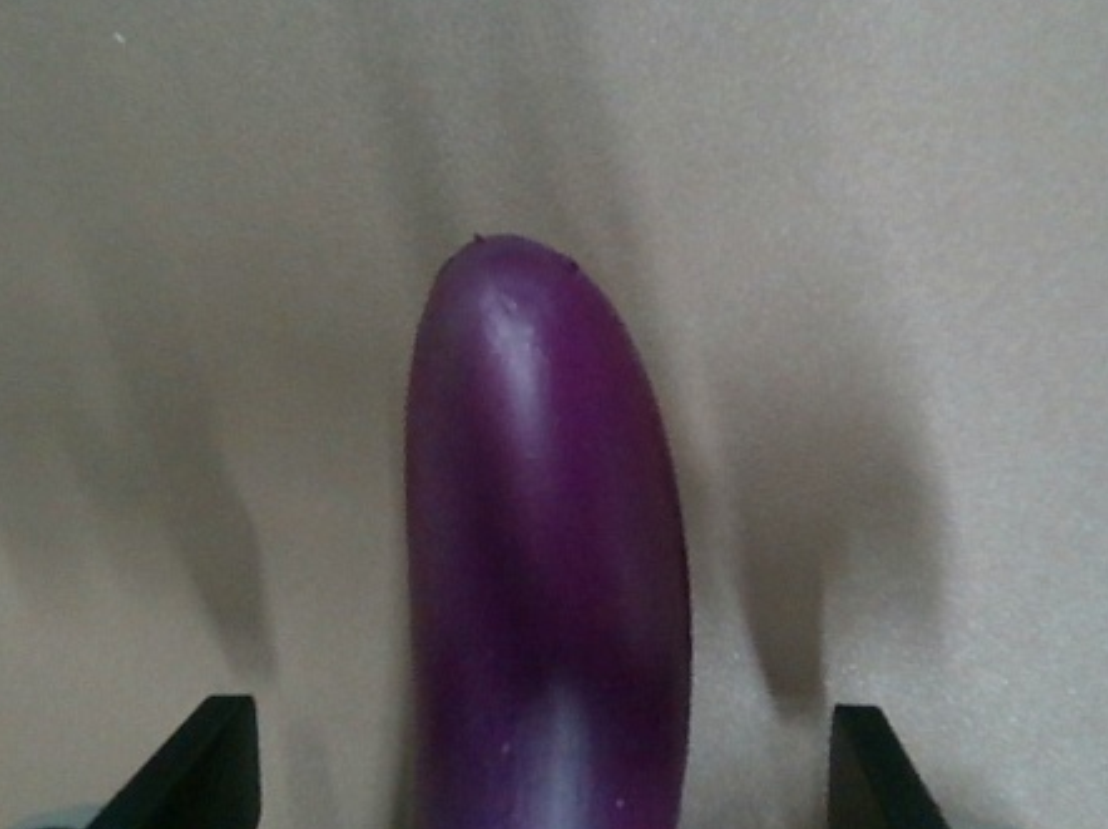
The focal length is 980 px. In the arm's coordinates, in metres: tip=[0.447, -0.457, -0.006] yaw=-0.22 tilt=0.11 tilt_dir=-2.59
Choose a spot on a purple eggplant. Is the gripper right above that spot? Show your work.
Purple eggplant: pixel (540, 484)
Where the gripper would land: (545, 760)
Error right in the picture ≈ 0.007 m
Error up in the picture ≈ 0.058 m
Picture right, in the arm's axes = (cos(yaw), sin(yaw)) = (cos(-0.22), sin(-0.22)) = (0.976, -0.218)
Picture up, in the arm's axes = (-sin(yaw), cos(yaw)) = (0.218, 0.976)
Move = error right × picture right + error up × picture up = 0.007 × (0.976, -0.218) + 0.058 × (0.218, 0.976) = (0.019, 0.055) m
Goal = tip + move = (0.447, -0.457) + (0.019, 0.055) = (0.466, -0.402) m
Length of the move = √(0.019² + 0.055²) = 0.058 m
Lined up (within 0.02 m)? 0.058 ≥ 0.02, so no
